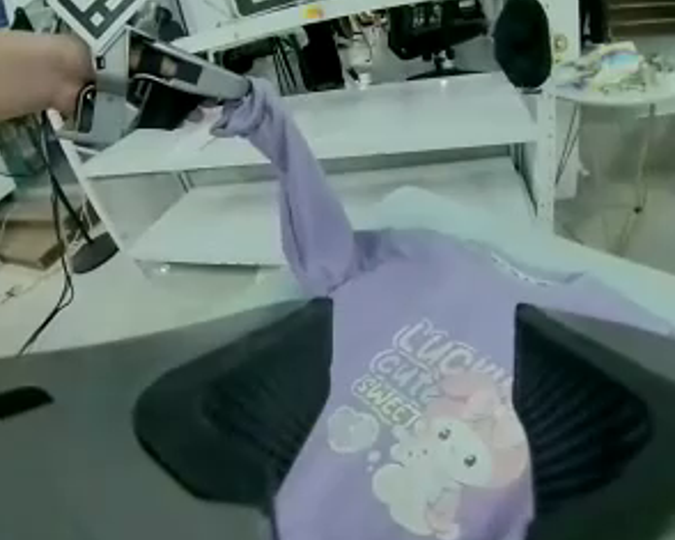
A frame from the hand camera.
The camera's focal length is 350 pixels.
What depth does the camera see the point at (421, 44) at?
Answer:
171.7 centimetres
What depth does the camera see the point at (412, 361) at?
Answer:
40.0 centimetres
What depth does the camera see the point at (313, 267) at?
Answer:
47.5 centimetres
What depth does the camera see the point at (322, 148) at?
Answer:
102.9 centimetres
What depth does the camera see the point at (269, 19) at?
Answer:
76.2 centimetres
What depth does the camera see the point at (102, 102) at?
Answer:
26.1 centimetres
